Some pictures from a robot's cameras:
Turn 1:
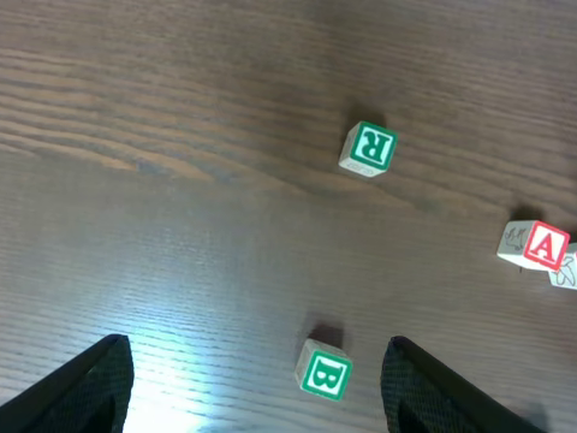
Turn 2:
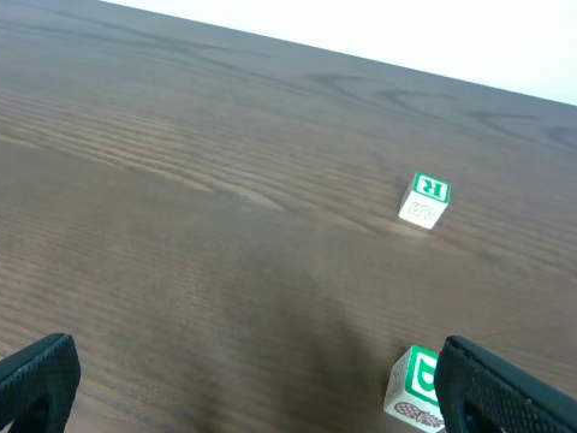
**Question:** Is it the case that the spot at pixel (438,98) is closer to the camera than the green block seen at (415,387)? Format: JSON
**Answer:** {"estimate": false}

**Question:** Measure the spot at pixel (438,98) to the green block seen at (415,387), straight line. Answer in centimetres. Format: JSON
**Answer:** {"estimate_cm": 41.7}

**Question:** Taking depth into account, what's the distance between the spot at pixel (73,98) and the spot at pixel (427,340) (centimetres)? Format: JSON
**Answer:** {"estimate_cm": 38.8}

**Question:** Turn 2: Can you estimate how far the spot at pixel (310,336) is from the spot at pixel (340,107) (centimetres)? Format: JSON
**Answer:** {"estimate_cm": 29.6}

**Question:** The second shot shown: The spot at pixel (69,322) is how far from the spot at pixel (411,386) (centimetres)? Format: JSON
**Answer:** {"estimate_cm": 19.6}

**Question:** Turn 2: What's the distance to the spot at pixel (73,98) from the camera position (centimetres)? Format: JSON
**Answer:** {"estimate_cm": 37.9}

